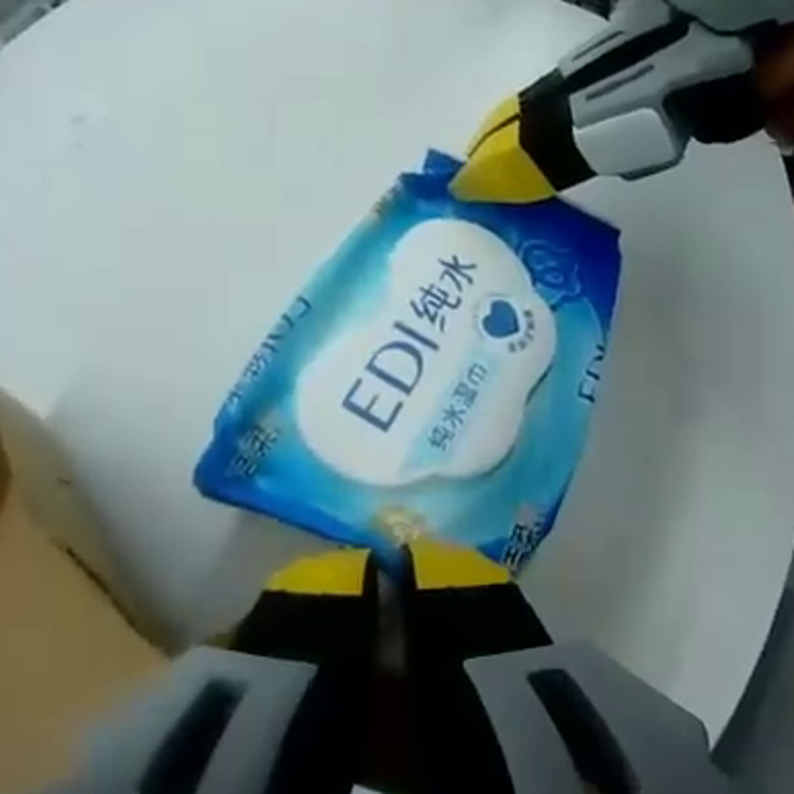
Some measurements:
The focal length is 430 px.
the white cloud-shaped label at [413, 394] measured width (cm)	6.8
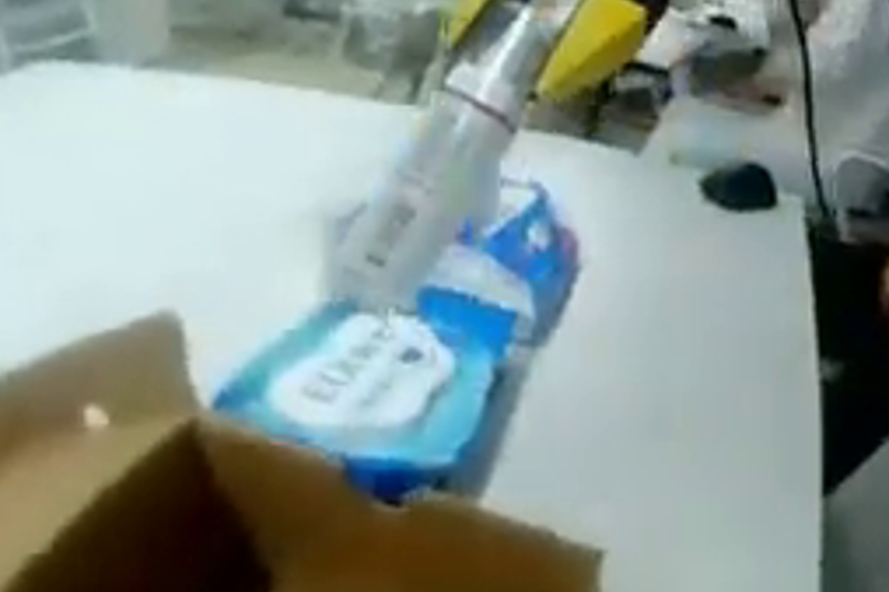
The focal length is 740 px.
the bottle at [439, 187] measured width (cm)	3.4
